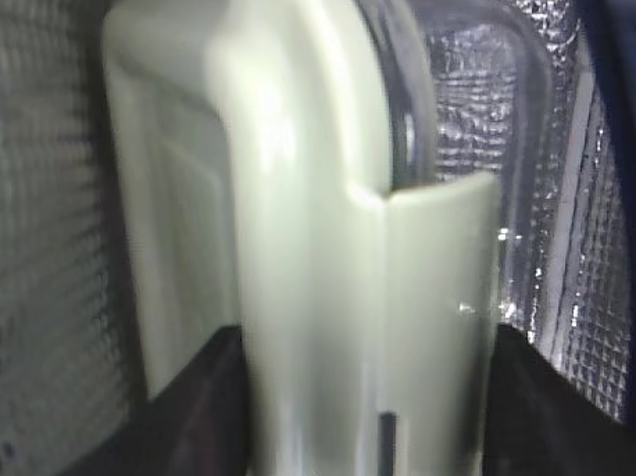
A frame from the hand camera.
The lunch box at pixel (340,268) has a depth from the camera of 9.8 centimeters.
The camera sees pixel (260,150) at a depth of 9.7 centimeters.
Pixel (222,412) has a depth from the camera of 10.3 centimeters.
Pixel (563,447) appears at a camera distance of 8.1 centimeters.
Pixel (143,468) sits 8.0 centimeters from the camera.
